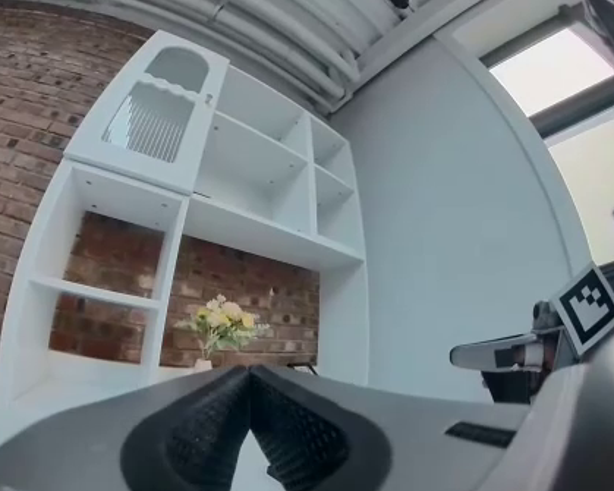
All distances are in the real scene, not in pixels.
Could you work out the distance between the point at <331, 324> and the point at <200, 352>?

53.1 centimetres

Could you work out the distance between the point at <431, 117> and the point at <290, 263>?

118.4 centimetres

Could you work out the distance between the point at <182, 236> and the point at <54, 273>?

43.3 centimetres

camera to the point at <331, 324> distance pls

90.4 centimetres

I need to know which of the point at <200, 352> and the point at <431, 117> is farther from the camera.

The point at <431, 117>

